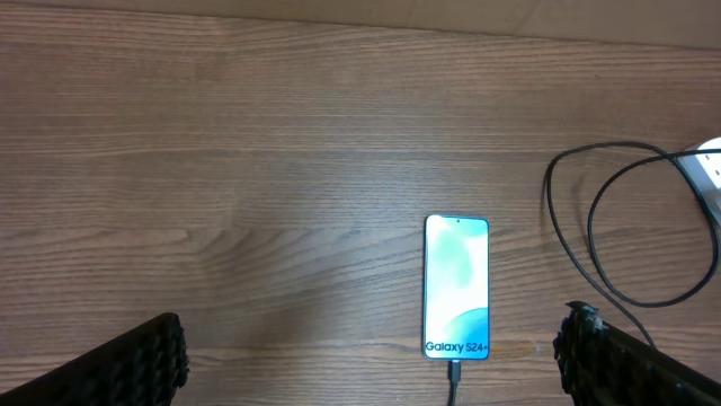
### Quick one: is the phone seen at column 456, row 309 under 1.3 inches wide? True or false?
False.

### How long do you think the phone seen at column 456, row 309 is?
6.2 inches.

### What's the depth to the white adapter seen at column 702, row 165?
17.9 inches.

